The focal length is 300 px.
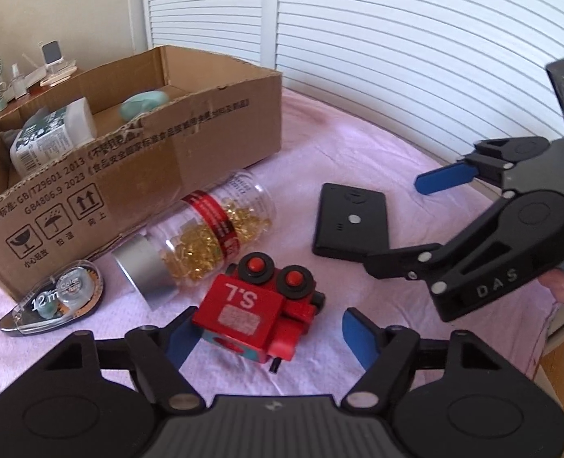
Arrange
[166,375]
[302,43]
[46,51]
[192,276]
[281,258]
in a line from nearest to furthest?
1. [166,375]
2. [192,276]
3. [281,258]
4. [302,43]
5. [46,51]

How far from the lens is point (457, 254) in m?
0.13

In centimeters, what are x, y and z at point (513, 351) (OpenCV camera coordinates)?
(14.9, 7.6, 14.0)

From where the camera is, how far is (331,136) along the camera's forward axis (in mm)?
298

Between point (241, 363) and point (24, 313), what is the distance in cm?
14.5

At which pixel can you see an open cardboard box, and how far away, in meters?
(122, 170), 0.164 meters

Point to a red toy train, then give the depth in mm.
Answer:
(254, 312), 133 mm

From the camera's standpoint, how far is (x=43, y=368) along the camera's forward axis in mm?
60

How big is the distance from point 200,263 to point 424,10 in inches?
18.69

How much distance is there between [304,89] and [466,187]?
0.46 metres

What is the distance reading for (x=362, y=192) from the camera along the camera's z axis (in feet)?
0.74

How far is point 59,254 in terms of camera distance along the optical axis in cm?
15.6

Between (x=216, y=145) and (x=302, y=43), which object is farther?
(x=302, y=43)

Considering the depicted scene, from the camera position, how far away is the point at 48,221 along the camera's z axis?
140mm

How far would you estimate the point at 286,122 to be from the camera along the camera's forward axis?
319 millimetres

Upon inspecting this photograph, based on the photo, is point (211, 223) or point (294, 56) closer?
point (211, 223)

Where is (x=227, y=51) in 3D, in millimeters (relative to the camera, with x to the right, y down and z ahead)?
(-151, -506, 745)

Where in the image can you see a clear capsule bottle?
(204, 235)

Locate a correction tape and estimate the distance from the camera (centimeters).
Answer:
(55, 294), 14.7 centimeters

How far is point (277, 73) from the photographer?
0.21 metres

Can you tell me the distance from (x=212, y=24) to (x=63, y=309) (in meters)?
0.87

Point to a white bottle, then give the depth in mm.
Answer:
(53, 136), 199 mm
